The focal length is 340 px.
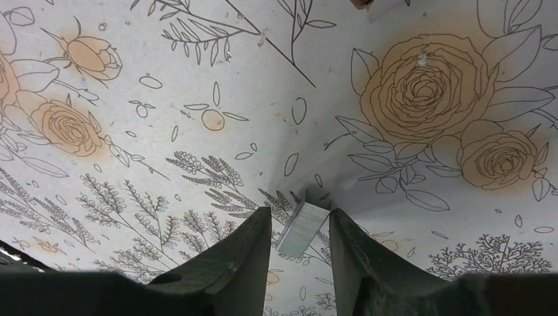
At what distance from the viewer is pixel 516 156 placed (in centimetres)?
11.9

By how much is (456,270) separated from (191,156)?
0.447ft

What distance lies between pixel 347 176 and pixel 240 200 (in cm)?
5.0

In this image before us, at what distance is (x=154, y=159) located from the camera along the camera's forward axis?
0.150m

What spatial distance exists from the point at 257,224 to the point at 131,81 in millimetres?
69

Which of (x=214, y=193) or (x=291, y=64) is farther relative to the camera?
(x=214, y=193)

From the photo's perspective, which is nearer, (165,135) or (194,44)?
(194,44)

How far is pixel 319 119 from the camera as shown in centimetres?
12.5

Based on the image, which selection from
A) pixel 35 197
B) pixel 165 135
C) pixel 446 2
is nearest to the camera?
pixel 446 2

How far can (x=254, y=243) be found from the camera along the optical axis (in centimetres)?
10.0

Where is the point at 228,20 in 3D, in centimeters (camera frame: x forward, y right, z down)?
(11.0, -1.6, -4.3)

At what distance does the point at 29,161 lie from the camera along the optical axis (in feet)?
0.540

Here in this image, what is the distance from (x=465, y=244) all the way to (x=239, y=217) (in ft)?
0.344

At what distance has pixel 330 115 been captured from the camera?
0.404 feet

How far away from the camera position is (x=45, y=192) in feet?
0.577

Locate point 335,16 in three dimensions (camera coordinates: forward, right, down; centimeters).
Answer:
(10.4, 1.7, -4.3)

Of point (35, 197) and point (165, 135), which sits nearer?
point (165, 135)

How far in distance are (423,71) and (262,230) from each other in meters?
0.074

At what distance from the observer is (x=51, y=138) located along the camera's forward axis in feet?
0.504

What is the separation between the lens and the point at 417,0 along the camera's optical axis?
9.7cm

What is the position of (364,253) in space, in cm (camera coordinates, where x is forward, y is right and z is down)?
(8.8, 2.3, 2.5)

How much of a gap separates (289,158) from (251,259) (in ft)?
0.177

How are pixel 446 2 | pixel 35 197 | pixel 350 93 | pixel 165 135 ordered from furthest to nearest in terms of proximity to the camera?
1. pixel 35 197
2. pixel 165 135
3. pixel 350 93
4. pixel 446 2
